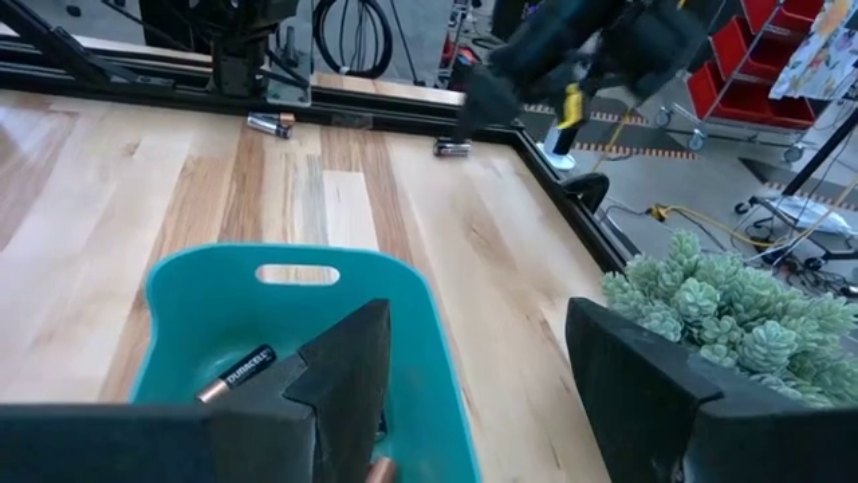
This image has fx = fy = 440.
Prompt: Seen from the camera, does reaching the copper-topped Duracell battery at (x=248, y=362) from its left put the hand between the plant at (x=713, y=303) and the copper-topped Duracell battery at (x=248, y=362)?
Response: no

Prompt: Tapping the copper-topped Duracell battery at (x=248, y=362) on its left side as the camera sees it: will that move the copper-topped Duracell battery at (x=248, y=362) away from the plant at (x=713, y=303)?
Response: no

